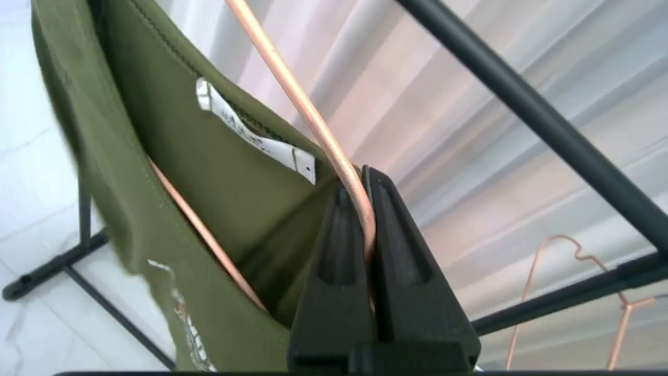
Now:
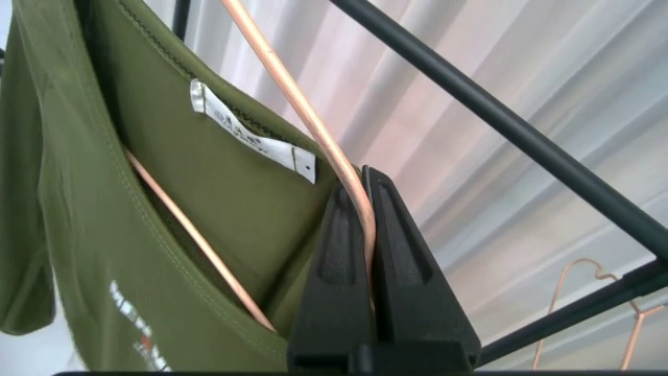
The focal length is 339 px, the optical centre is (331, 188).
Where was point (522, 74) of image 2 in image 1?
[508, 30]
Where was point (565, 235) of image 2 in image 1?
[533, 199]
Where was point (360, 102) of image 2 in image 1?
[332, 53]
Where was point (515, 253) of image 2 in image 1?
[483, 215]
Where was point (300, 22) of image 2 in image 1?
out of view
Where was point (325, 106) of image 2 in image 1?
[293, 55]
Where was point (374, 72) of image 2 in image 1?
[348, 19]
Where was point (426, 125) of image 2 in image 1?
[402, 82]
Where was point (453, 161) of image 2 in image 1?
[428, 121]
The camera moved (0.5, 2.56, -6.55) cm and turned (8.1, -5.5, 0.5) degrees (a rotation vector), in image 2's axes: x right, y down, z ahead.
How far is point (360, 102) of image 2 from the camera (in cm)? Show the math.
In image 1: (332, 53)
Lens distortion: small
Corrected for the turn = (332, 53) rotated by (-8.1, 5.5, -0.5) degrees = (363, 105)
Shift in x = 363 - 360 = 3 px, too small to triangulate
Depth by eye: about 123.5 cm
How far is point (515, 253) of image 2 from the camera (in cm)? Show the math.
In image 1: (483, 215)
Lens distortion: small
Corrected for the turn = (483, 215) rotated by (-8.1, 5.5, -0.5) degrees = (528, 265)
Shift in x = 528 - 515 = 13 px
Pixels from centre = 528 - 331 = 197 px
Depth = (focal length * move right - pixels from centre * move ahead) / shift = (339 * 0.5 - 197 * (-6.55)) / 13 = (169.5 - (-1290.35)) / 13 = 1459.85 / 13 = 112.3 cm
